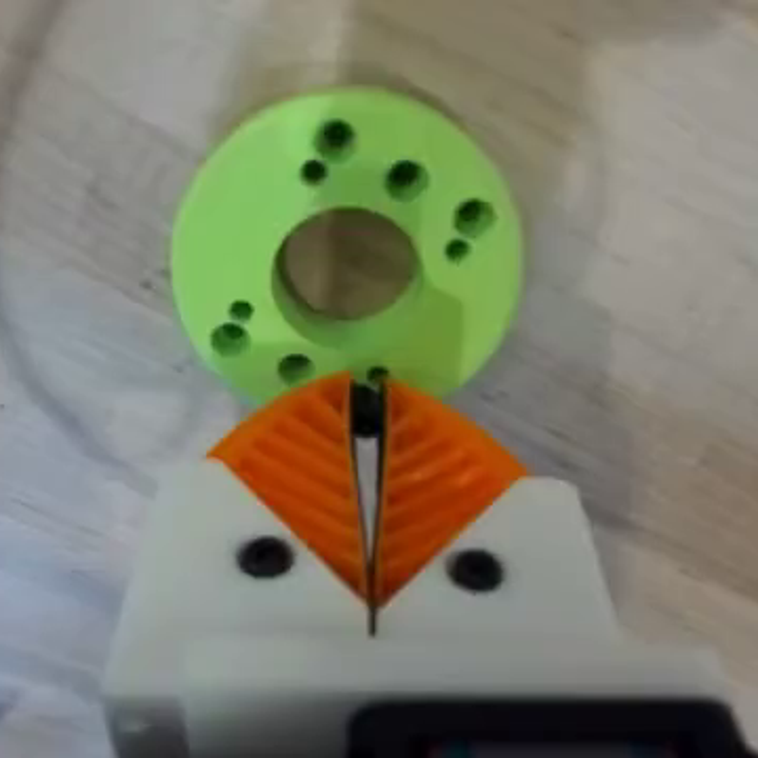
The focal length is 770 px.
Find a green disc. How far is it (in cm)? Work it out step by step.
Position in the image: (348, 148)
Edge pixels: (170, 251), (521, 235)
Apparent size = √((521 − 170)² + (251 − 235)²) = 351 px
Actual size ≈ 8.4 cm
Depth = focal length × actual size ÷ apparent size = 770 × 8.4 ÷ 351 = 18.4 cm
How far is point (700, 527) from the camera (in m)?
0.254
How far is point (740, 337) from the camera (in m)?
0.222
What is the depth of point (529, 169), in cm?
19.9
